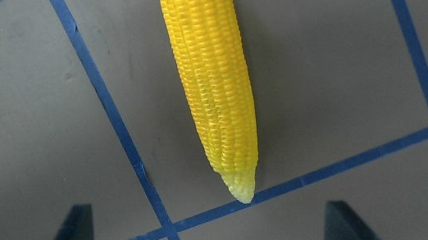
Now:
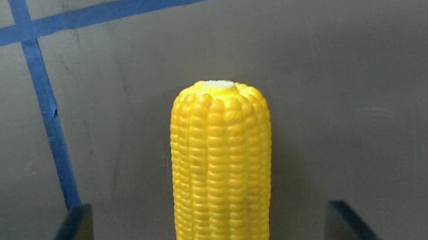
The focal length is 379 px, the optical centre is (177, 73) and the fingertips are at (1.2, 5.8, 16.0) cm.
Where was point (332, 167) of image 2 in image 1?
[283, 18]
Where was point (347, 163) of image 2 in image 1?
[292, 13]
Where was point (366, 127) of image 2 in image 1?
out of view
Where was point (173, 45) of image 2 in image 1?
out of view
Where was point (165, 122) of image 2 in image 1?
[157, 13]
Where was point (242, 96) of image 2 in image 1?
out of view
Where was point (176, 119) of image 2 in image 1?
out of view
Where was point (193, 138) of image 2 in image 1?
out of view
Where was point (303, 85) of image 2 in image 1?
out of view
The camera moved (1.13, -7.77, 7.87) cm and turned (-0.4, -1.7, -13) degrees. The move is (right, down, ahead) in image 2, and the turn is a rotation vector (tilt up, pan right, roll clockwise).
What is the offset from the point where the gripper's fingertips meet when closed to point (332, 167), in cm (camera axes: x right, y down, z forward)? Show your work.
In image 1: (283, 18)
Lens distortion: small
With the camera's turn undone = (283, 18) rotated by (0.4, 1.7, 13) degrees = (305, 42)
Parallax in y = 42 - 167 = -125 px
Pixels from centre = 42 - 73 = -31 px
Depth = (focal length * move down - pixels from centre * move ahead) / parallax = (379 * (-7.77) - (-31) * 7.87) / (-125) = (-2944.83 - (-243.97)) / (-125) = -2700.86 / (-125) = 21.6 cm
Right of the camera = (x - centre x) * depth / focal length = (332 - 177) * 21.6 / 379 = 8.8 cm
Down from the camera = (y - centre y) * depth / focal length = (167 - 73) * 21.6 / 379 = 5.4 cm
From the fingertips = (right, down, depth) - fingertips = (8.8, 5.4, 21.6) - (1.2, 5.8, 16.0) = (7.6, -0.4, 5.6) cm
Between the fingers? no
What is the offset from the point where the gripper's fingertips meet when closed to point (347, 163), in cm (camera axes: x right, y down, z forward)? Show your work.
In image 1: (292, 13)
Lens distortion: small
With the camera's turn undone = (292, 13) rotated by (0.4, 1.7, 13) degrees = (315, 39)
Parallax in y = 39 - 163 = -124 px
Pixels from centre = 39 - 73 = -34 px
Depth = (focal length * move down - pixels from centre * move ahead) / parallax = (379 * (-7.77) - (-34) * 7.87) / (-124) = (-2944.83 - (-267.58)) / (-124) = -2677.25 / (-124) = 21.6 cm
Right of the camera = (x - centre x) * depth / focal length = (347 - 177) * 21.6 / 379 = 9.7 cm
Down from the camera = (y - centre y) * depth / focal length = (163 - 73) * 21.6 / 379 = 5.1 cm
From the fingertips = (right, down, depth) - fingertips = (9.7, 5.1, 21.6) - (1.2, 5.8, 16.0) = (8.5, -0.7, 5.6) cm
Between the fingers? no
